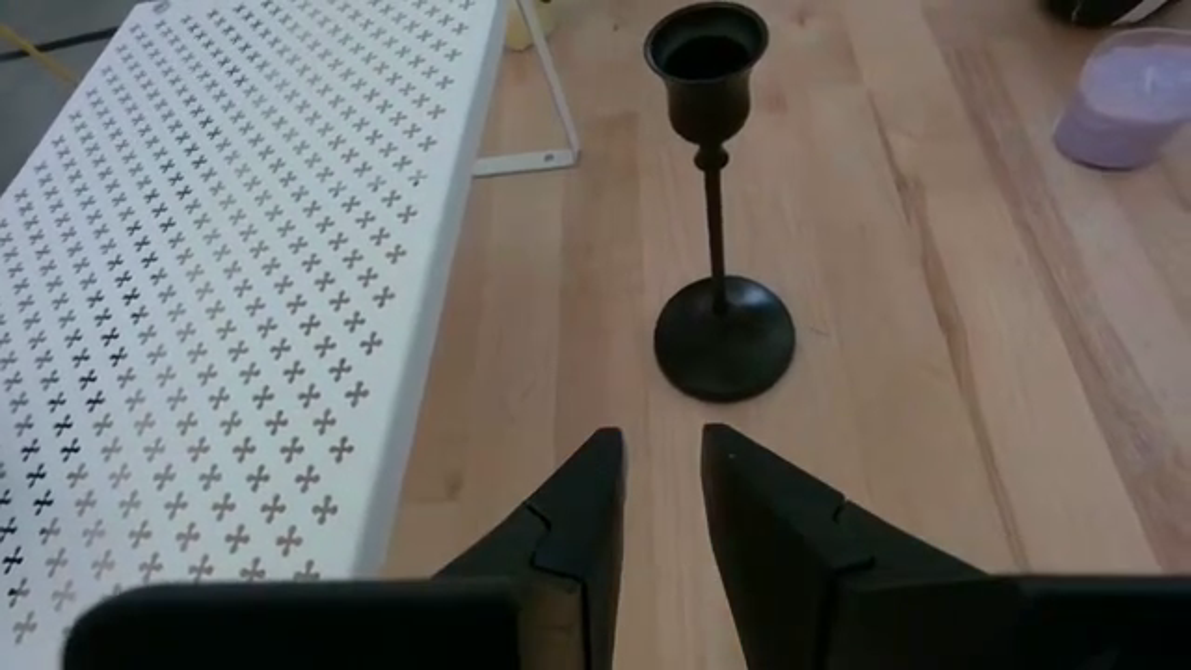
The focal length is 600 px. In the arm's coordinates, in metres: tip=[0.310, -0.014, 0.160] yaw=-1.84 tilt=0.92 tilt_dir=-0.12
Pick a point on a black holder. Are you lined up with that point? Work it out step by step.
Black holder: at (726, 324)
Spot straight below the gripper: (704, 598)
Gap right in the image: about 0.022 m
Gap up in the image: about 0.120 m
Image right, in the arm's axes = (cos(yaw), sin(yaw)) = (cos(-1.84), sin(-1.84)) = (-0.266, -0.964)
Image up, in the arm's axes = (-sin(yaw), cos(yaw)) = (0.964, -0.266)
Move = gap right * image right + gap up * image up = 0.022 * (-0.266, -0.964) + 0.120 * (0.964, -0.266) = (0.110, -0.053) m
New position = tip + move = (0.310, -0.014) + (0.110, -0.053) = (0.420, -0.067) m
Distance to move = sqrt(0.110^2 + (-0.053)^2) = 0.122 m
Lined up (within 0.02 m)? 0.122 >= 0.02, so no
